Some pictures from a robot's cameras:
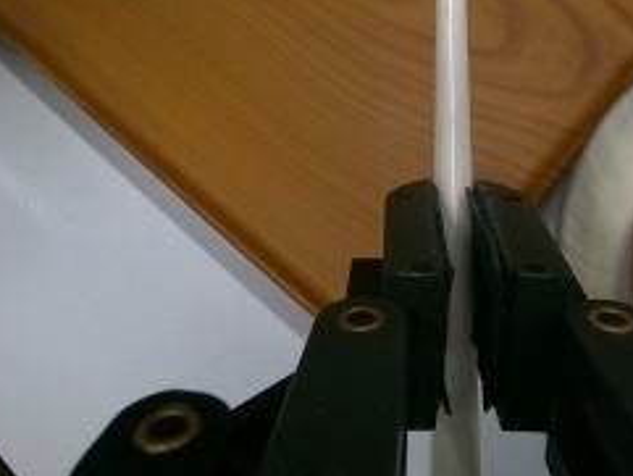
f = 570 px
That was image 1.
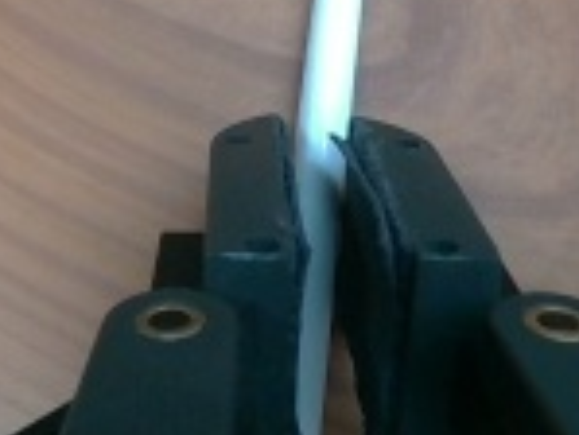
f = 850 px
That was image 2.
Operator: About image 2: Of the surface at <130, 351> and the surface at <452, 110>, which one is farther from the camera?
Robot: Measured from the camera, the farther of the surface at <452, 110> and the surface at <130, 351> is the surface at <452, 110>.
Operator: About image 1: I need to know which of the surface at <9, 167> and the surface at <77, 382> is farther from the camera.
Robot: Of the surface at <9, 167> and the surface at <77, 382>, the one sitting further away is the surface at <9, 167>.
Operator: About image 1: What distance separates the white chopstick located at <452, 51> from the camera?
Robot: Measured from the camera, the white chopstick located at <452, 51> is 0.10 meters away.
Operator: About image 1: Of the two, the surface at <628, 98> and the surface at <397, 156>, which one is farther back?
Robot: Looking at the surface at <628, 98> and the surface at <397, 156>, the one further back is the surface at <397, 156>.
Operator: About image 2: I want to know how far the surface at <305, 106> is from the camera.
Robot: From the lens, the surface at <305, 106> is about 0.11 meters away.
